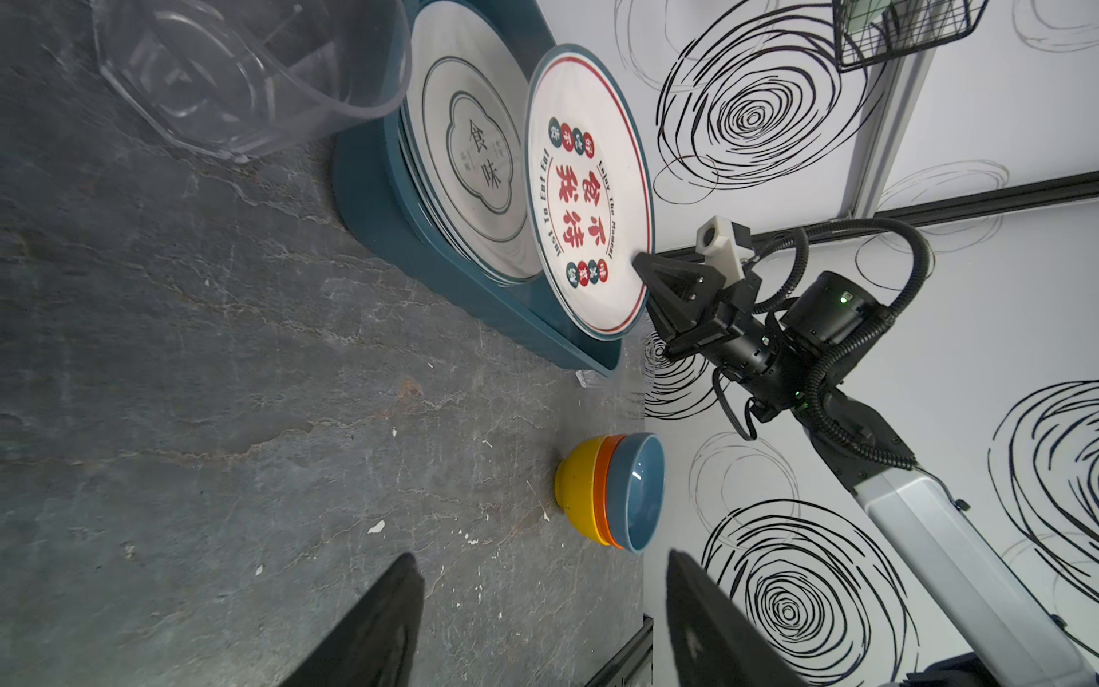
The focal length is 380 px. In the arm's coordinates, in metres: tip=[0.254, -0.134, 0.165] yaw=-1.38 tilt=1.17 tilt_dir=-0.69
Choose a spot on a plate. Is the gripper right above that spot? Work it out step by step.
Plate: pixel (589, 194)
Going straight down, the gripper lands at: (221, 503)
Offset right in the picture ≈ 0.186 m
Offset up in the picture ≈ 0.202 m
Picture right, in the arm's axes = (cos(yaw), sin(yaw)) = (cos(-1.38), sin(-1.38)) = (0.190, -0.982)
Picture up, in the arm's axes = (-sin(yaw), cos(yaw)) = (0.982, 0.190)
Move = offset right × picture right + offset up × picture up = 0.186 × (0.190, -0.982) + 0.202 × (0.982, 0.190) = (0.234, -0.144) m
Target = tip + move = (0.254, -0.134) + (0.234, -0.144) = (0.488, -0.278) m
Distance to move = √(0.234² + (-0.144)²) = 0.275 m
Lined up (within 0.02 m)? 0.275 ≥ 0.02, so no
